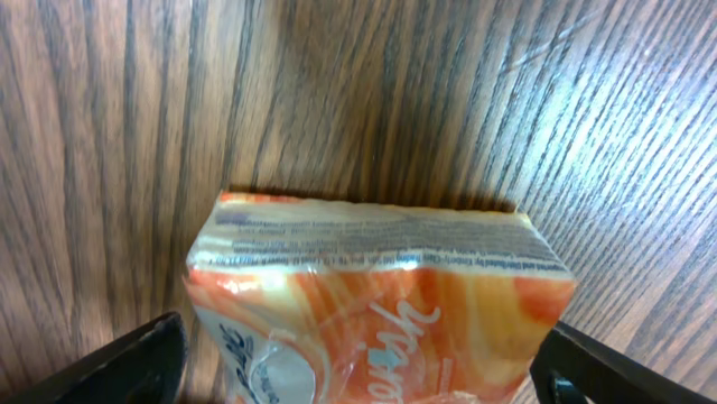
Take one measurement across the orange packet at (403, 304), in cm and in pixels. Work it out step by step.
Actual size: about 7.0 cm
Edges: (189, 291), (561, 315)
Size in pixels = sqrt((561 - 189)^2 + (315 - 291)^2) = 373 px
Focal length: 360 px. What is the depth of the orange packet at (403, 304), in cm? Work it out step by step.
Depth = focal length * actual size / size in pixels = 360 * 7.0 / 373 = 6.8 cm
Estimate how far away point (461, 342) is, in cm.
6.9
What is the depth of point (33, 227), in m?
0.09
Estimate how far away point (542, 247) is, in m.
0.07
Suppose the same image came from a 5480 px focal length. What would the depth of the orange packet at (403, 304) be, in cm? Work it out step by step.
Depth = focal length * actual size / size in pixels = 5480 * 7.0 / 373 = 102.8 cm
